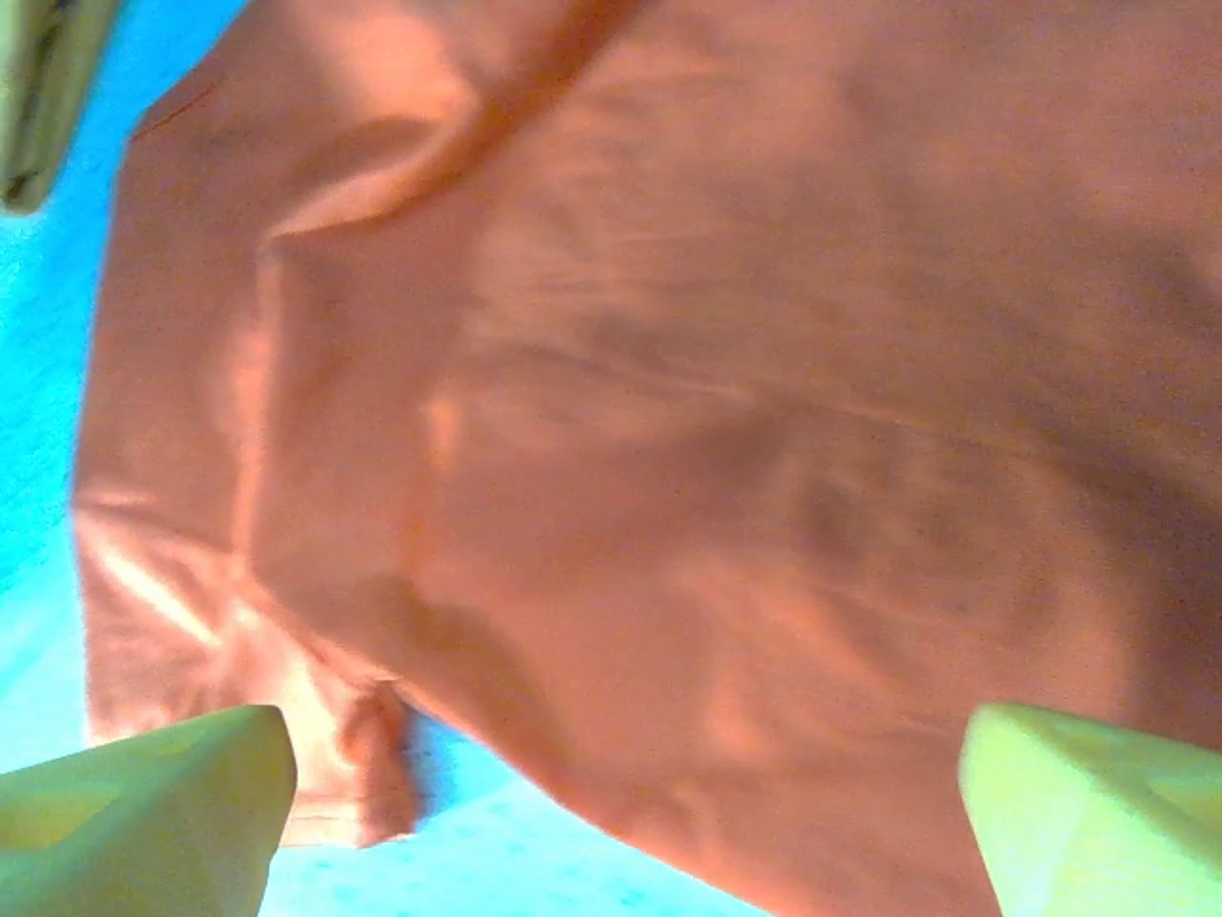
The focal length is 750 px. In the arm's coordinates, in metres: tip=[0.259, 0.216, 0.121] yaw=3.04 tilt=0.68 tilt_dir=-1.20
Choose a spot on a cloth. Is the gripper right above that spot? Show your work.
Cloth: at (690, 396)
Spot straight below the gripper: (771, 652)
Offset right in the image ~ -0.019 m
Offset up in the image ~ 0.069 m
Image right, in the arm's axes = (cos(yaw), sin(yaw)) = (cos(3.04), sin(3.04)) = (-0.995, 0.101)
Image up, in the arm's axes = (-sin(yaw), cos(yaw)) = (-0.101, -0.995)
Move = offset right * image right + offset up * image up = -0.019 * (-0.995, 0.101) + 0.069 * (-0.101, -0.995) = (0.012, -0.071) m
Target = tip + move = (0.259, 0.216) + (0.012, -0.071) = (0.271, 0.145) m
Distance to move = sqrt(0.012**2 + (-0.071)**2) = 0.072 m
Lined up (within 0.02 m)? 0.072 >= 0.02, so no
